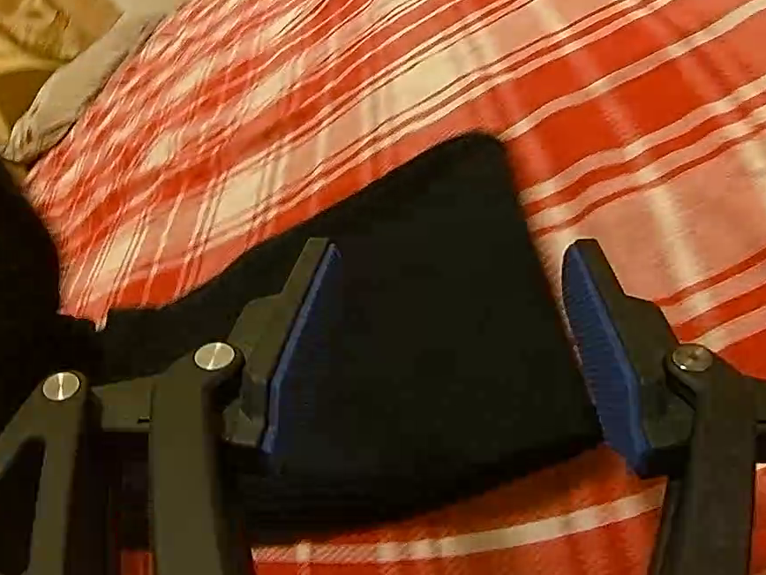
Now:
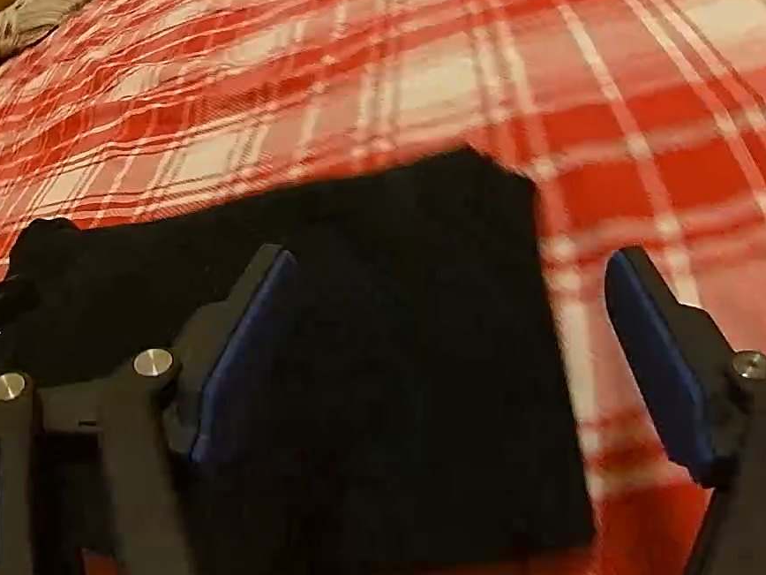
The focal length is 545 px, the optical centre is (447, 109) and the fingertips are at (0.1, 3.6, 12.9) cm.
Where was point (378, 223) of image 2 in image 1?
[388, 209]
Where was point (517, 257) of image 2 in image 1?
[507, 211]
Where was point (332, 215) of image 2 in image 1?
[350, 212]
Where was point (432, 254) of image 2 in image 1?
[436, 222]
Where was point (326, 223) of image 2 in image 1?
[354, 218]
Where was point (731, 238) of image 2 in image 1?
[692, 147]
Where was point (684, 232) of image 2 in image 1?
[649, 151]
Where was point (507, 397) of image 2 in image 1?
[513, 328]
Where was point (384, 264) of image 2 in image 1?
[398, 241]
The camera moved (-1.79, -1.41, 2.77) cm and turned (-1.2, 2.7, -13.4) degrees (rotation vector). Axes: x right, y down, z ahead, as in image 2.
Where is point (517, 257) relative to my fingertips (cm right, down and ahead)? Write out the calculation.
Match in image 1: (507, 211)
Lens distortion: small
Without the rotation = (507, 211) rotated by (1.2, -2.7, 13.4) degrees = (457, 207)
Shift in x = 457 - 517 = -60 px
Pixels from centre = 457 - 447 = 10 px
Depth = (focal length · move right - pixels from centre · move ahead) / shift = (545 · (-1.79) - 10 · 2.77) / (-60) = (-975.55 - 27.7) / (-60) = -1003.25 / (-60) = 16.7 cm
Right of the camera ≈ 2.2 cm
Down from the camera ≈ 4.7 cm
Offset = (right, down, depth) - fingertips = (2.2, 4.7, 16.7) - (0.1, 3.6, 12.9) = (2.1, 1.1, 3.8) cm
Would closing now pinch that exact spot? no
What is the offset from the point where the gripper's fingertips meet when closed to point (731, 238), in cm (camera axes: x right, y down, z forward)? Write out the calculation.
Match in image 1: (692, 147)
Lens distortion: too large to triangulate
Depth ≈ 15.7 cm
Right of the camera ≈ 9.3 cm
Down from the camera ≈ 4.2 cm
Offset = (right, down, depth) - fingertips = (9.3, 4.2, 15.7) - (0.1, 3.6, 12.9) = (9.2, 0.6, 2.8) cm
Would closing now pinch that exact spot? no
